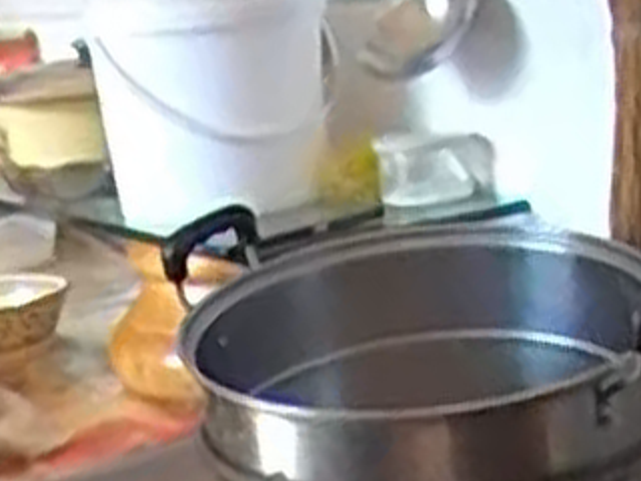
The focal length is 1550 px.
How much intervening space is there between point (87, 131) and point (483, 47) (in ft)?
1.616

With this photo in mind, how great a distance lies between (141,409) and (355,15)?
1.428 feet

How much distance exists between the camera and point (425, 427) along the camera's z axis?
3.076 feet

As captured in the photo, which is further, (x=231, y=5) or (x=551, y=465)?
(x=231, y=5)

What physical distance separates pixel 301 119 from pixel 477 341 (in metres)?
0.446

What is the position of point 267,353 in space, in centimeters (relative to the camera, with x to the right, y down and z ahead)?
(-3.8, 8.1, 111.7)

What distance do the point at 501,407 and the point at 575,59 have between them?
413mm

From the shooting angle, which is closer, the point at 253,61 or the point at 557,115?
the point at 557,115

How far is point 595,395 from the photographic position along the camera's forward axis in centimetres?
89.7

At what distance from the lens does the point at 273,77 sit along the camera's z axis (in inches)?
57.85

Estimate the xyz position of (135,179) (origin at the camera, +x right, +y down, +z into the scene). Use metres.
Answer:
(-0.176, -0.058, 1.477)

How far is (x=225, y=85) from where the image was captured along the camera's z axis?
1431 millimetres

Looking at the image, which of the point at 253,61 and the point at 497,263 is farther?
the point at 253,61

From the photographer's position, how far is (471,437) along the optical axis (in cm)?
93.1

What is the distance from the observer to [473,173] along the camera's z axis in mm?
1411

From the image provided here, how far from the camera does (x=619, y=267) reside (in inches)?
40.75

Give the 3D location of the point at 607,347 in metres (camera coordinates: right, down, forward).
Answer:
(0.195, 0.073, 1.052)

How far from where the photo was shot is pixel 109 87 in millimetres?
1477

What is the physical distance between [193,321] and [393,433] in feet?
0.559

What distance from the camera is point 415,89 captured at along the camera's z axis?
4.837ft

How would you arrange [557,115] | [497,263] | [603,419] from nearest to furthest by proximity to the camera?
[603,419], [497,263], [557,115]

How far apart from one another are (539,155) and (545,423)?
45.1cm

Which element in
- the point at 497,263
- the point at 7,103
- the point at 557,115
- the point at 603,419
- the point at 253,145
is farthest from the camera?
the point at 7,103
